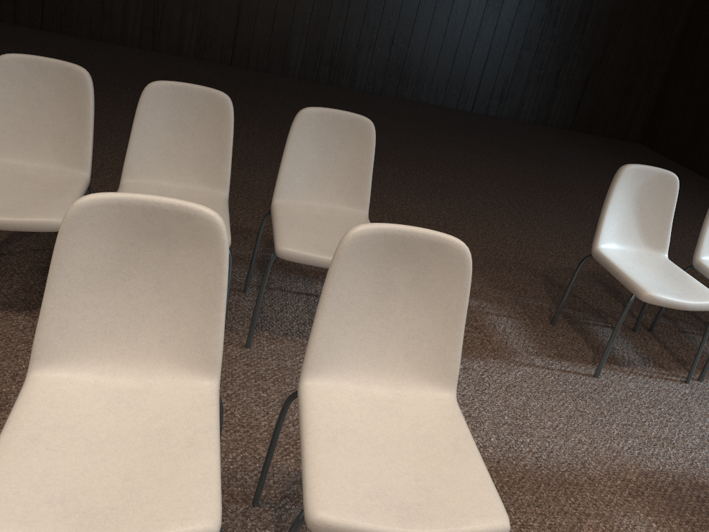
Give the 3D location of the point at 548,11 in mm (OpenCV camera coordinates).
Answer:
(2501, -3251, 7534)

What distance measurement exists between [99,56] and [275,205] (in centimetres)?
469

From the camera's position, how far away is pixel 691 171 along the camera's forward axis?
25.2 feet

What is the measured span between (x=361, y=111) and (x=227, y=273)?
5408 mm

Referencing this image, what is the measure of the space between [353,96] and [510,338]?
4872mm

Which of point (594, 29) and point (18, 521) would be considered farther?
point (594, 29)

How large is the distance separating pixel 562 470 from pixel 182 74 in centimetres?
545

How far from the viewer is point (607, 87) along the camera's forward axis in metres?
8.19

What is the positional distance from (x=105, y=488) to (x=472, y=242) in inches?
120

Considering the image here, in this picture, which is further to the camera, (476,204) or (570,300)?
(476,204)

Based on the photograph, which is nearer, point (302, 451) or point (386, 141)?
point (302, 451)

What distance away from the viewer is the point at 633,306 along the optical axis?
3.68 m

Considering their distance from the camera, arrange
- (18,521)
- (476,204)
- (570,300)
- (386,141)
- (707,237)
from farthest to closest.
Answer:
1. (386,141)
2. (476,204)
3. (570,300)
4. (707,237)
5. (18,521)

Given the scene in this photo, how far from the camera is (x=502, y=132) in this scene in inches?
286

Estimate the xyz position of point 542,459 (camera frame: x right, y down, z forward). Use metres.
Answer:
(0.68, 0.69, 2.35)

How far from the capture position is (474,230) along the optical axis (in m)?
4.20

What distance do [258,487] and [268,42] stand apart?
6.31 metres

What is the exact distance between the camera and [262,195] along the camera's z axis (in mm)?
3909

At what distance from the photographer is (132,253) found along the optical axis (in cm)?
147

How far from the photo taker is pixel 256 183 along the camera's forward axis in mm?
4058

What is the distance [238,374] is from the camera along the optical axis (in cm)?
236

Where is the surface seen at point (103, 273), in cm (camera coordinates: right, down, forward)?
(-59, 2, 147)

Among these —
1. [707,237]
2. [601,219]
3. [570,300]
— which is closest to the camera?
[601,219]
